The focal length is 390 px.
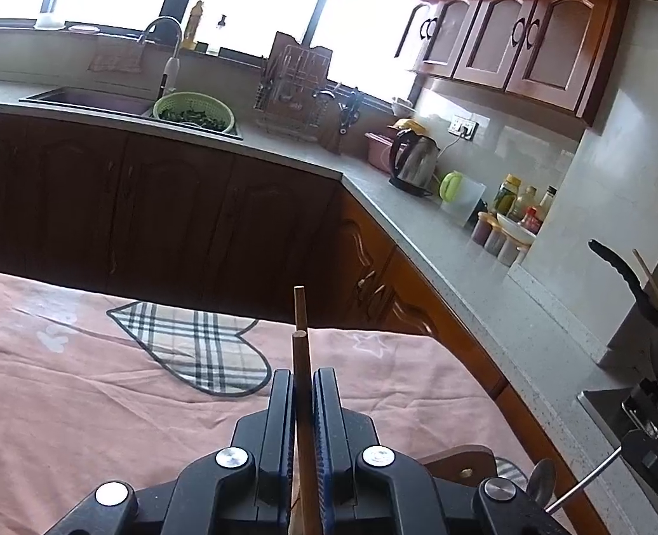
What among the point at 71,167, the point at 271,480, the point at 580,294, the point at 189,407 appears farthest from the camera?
the point at 71,167

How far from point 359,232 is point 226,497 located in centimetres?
118.7

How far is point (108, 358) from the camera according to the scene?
37.3cm

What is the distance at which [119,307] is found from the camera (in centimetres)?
45.1

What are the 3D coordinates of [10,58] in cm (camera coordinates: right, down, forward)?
(-148.8, -102.9, 119.4)

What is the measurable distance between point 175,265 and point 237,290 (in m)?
0.254

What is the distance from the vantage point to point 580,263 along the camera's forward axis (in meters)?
0.827

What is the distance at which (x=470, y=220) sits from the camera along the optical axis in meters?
1.347

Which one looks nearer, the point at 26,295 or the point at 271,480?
the point at 271,480

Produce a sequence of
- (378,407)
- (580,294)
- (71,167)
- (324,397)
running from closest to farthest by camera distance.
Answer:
1. (324,397)
2. (378,407)
3. (580,294)
4. (71,167)

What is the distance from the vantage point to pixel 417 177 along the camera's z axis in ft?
5.159

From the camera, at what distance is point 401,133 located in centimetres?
149.1

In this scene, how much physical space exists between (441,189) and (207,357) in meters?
1.127

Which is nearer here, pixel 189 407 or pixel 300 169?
pixel 189 407

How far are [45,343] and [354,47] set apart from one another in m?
1.969

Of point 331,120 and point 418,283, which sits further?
point 331,120

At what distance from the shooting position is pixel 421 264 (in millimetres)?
895

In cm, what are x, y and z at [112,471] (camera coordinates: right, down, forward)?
(-18.5, 17.6, 26.6)

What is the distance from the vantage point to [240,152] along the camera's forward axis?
1231mm

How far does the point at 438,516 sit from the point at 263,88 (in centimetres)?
179.5

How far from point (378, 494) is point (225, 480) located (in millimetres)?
32

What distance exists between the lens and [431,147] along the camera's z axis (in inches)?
60.61

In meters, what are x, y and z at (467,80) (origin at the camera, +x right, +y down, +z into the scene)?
(0.519, -0.692, 1.272)
